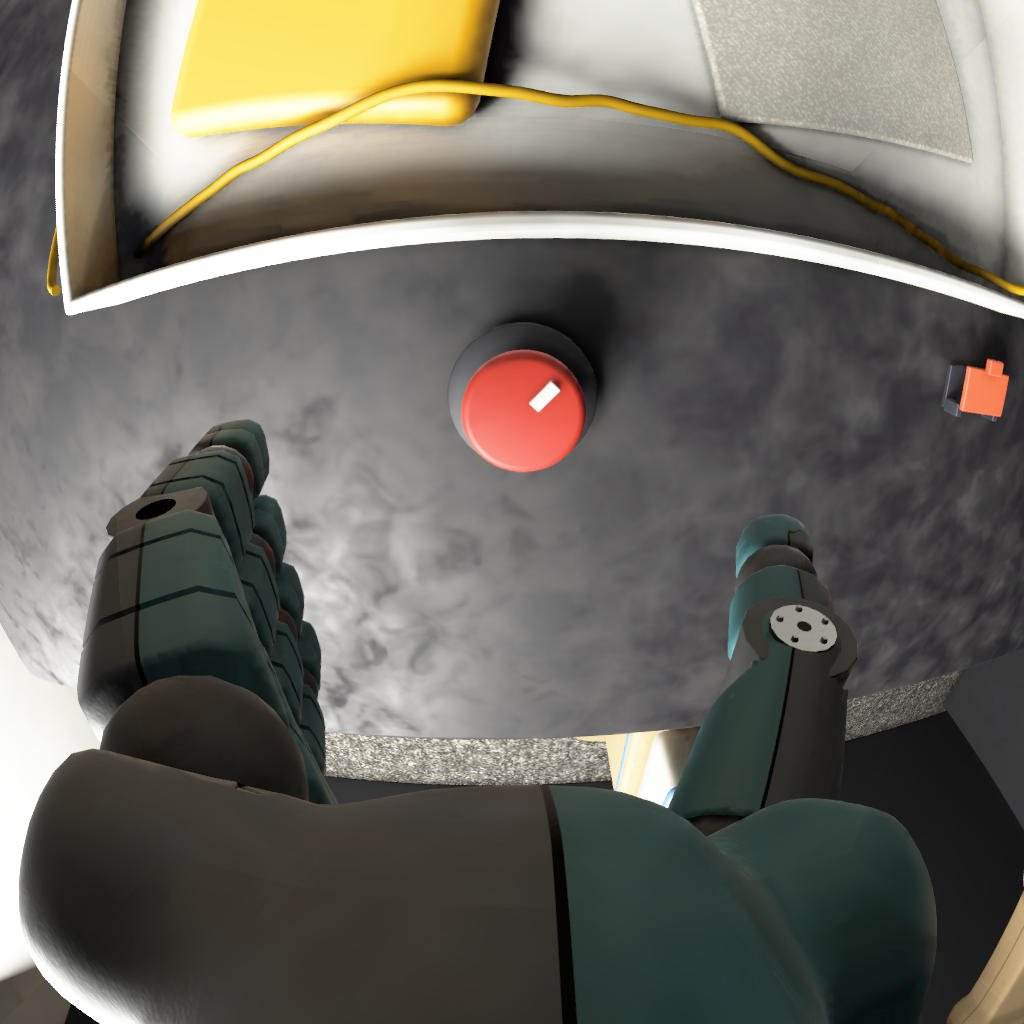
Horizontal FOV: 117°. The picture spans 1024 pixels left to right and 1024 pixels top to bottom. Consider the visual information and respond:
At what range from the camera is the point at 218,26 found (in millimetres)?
129

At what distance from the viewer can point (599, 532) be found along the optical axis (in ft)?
0.956

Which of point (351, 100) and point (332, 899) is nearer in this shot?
point (332, 899)

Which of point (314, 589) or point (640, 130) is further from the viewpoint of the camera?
point (314, 589)

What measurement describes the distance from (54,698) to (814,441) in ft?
5.837

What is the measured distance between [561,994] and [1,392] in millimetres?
470

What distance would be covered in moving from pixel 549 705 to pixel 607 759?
4.587 ft

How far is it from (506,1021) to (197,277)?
0.272 metres

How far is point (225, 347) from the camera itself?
239 mm

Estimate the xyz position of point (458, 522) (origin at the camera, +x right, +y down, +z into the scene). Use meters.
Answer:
(-0.031, 0.006, 0.288)

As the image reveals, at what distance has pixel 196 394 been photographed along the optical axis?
250 millimetres

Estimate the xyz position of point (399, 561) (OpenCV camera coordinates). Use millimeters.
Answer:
(-68, 30, 301)

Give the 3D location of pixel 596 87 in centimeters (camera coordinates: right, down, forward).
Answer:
(4.0, -20.1, 17.7)

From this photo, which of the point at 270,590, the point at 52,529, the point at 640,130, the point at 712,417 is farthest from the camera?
the point at 52,529

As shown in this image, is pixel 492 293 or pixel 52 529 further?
pixel 52 529

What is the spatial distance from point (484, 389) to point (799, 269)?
0.604 ft

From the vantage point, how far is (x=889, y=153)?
0.576 feet

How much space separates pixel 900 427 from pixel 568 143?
0.867 ft

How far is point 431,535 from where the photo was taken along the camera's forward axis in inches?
11.51

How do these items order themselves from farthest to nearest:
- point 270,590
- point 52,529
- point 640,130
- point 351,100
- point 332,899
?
point 52,529, point 640,130, point 351,100, point 270,590, point 332,899

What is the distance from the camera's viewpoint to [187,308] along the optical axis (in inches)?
8.93

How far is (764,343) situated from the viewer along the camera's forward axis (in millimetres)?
239

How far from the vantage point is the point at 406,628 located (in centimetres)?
32.5
